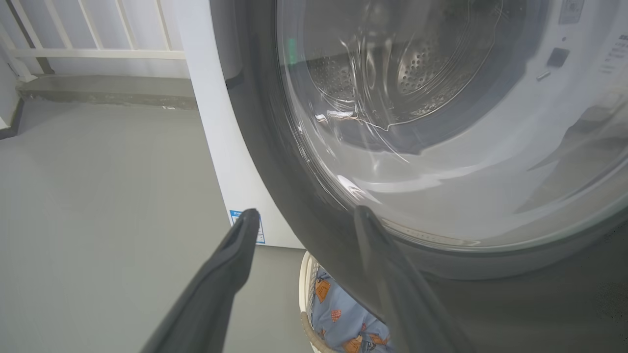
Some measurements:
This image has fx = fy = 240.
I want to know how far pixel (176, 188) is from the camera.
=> That's 71.1 cm.
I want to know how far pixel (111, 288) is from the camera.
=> That's 47.7 cm.
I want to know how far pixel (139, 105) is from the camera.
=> That's 109.3 cm.
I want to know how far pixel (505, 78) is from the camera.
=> That's 31.1 cm.
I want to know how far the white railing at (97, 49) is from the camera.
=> That's 105.4 cm.
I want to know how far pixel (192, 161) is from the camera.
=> That's 80.8 cm.
